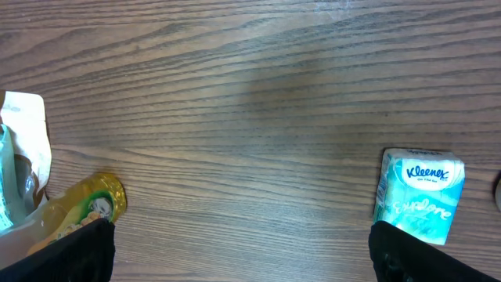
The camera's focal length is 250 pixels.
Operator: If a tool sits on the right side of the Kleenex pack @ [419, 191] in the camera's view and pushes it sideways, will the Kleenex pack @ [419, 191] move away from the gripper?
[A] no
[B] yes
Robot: [A]
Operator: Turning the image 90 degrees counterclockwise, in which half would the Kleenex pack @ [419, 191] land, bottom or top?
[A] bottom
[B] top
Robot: [B]
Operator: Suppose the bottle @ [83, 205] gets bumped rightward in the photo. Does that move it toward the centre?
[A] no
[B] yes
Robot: [B]
